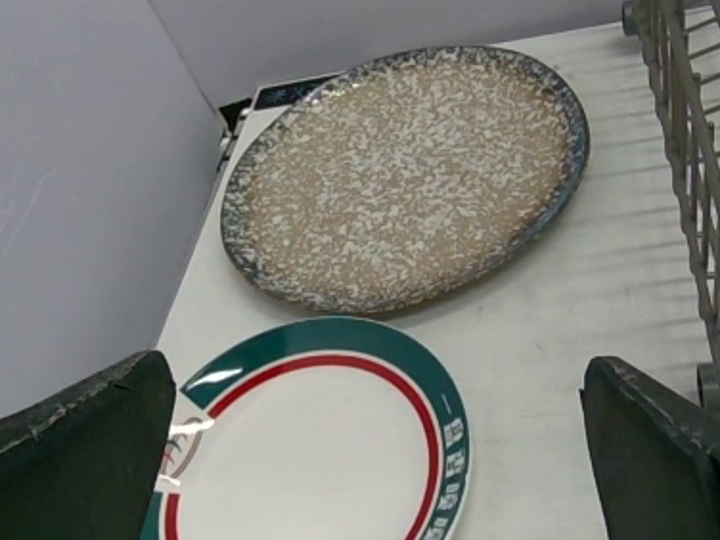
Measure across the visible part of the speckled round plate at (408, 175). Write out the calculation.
Real size: about 27.0 cm
Opposite edges: (228, 254), (580, 103)
Size in pixels = sqrt((580 - 228)^2 + (254 - 103)^2) = 383 px
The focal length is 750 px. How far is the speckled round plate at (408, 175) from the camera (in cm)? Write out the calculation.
Distance from the camera = focal length * real size / size in pixels = 750 * 27.0 / 383 = 52.9 cm
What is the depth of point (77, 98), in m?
0.532
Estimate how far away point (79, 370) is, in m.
0.500
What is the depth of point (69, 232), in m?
0.508
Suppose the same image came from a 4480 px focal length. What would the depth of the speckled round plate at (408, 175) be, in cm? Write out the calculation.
Distance from the camera = focal length * real size / size in pixels = 4480 * 27.0 / 383 = 315.8 cm
